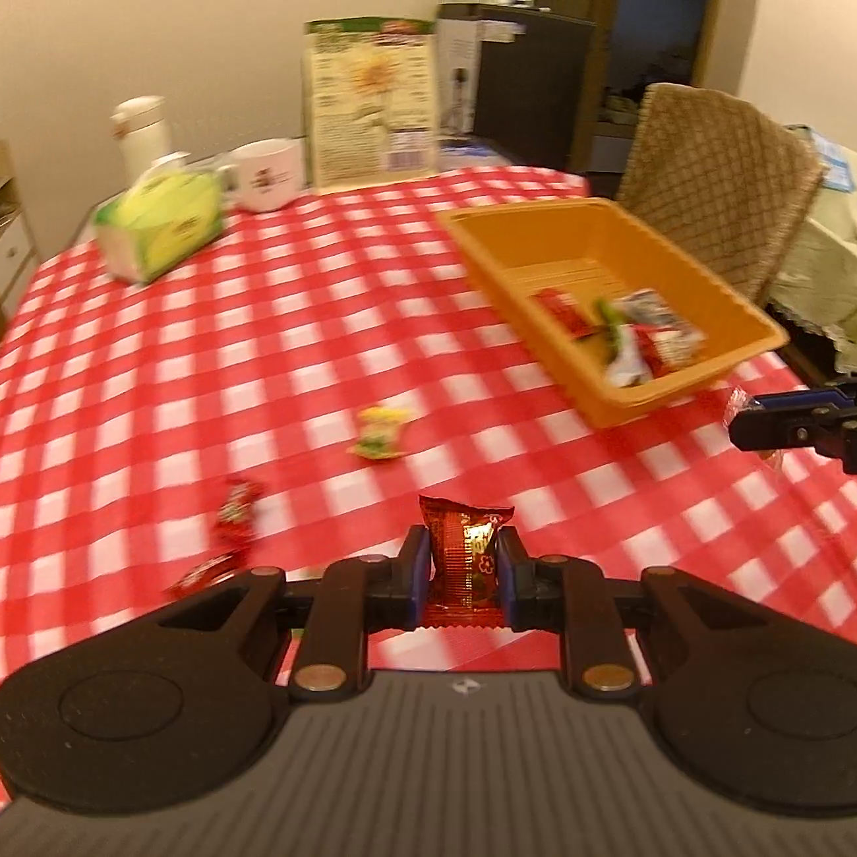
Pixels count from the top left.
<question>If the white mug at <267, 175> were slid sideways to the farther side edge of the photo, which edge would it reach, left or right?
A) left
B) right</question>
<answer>B</answer>
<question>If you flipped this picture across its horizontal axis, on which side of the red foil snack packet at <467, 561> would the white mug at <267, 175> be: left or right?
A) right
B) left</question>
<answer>B</answer>
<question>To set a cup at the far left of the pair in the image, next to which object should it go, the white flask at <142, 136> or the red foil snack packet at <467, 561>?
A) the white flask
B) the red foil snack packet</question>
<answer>A</answer>
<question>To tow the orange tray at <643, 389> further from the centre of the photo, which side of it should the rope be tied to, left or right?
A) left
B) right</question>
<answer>B</answer>
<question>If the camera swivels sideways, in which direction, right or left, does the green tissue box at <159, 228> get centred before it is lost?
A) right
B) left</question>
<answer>B</answer>
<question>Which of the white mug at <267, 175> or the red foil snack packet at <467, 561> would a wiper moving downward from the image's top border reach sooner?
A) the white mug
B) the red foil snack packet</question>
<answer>A</answer>
